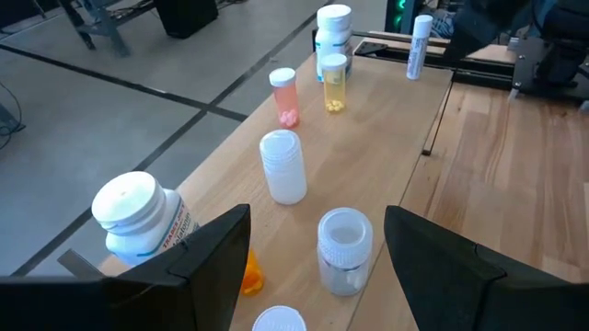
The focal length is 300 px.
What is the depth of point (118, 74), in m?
2.745
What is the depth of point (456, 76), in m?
0.615
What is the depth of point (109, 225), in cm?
17.0
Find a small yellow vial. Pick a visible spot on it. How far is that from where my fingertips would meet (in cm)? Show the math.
Where the fingertips would meet: at (324, 220), depth ~ 11.0 cm
Small yellow vial: at (334, 61), depth ~ 31.2 cm
Forward = object depth - fingertip depth = 31.2 - 11.0 = 20.2 cm
Right of the fingertips ~ 3.0 cm
Down from the fingertips ~ -13.1 cm
Distance = sqrt(forward**2 + right**2 + down**2) = sqrt(20.2**2 + 3.0**2 + (-13.1)**2) = 24.3 cm
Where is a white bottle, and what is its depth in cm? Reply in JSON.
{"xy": [140, 211], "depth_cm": 17.3}
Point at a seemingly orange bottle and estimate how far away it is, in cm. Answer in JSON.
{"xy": [252, 284], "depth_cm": 21.3}
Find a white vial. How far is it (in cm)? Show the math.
Pixel: (344, 233)
Edge pixels: (317, 251), (371, 251)
Apparent size = 371 - 317 = 54 px
True size ~ 3.0 cm
Distance = focal length * true size / apparent size = 300 * 3.0 / 54 = 16.7 cm
